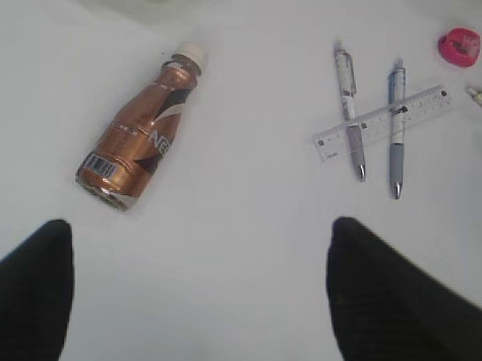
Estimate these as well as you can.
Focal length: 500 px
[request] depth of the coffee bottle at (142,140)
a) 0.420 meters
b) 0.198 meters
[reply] a)
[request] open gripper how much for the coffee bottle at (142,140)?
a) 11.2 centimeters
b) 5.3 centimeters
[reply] b)
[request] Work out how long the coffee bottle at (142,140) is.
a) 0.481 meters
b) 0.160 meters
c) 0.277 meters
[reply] b)
